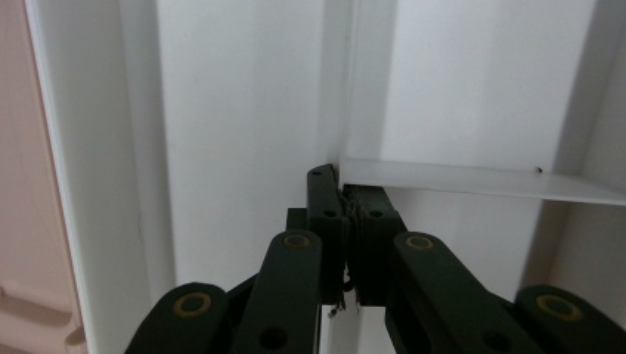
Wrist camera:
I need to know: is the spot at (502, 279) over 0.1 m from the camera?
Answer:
yes
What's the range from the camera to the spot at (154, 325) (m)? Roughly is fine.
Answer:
0.05
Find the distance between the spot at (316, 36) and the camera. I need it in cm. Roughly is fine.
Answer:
15
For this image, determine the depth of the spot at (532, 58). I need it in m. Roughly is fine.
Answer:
0.13
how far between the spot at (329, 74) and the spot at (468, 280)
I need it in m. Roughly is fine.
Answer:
0.12
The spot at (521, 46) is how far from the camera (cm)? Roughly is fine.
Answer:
13
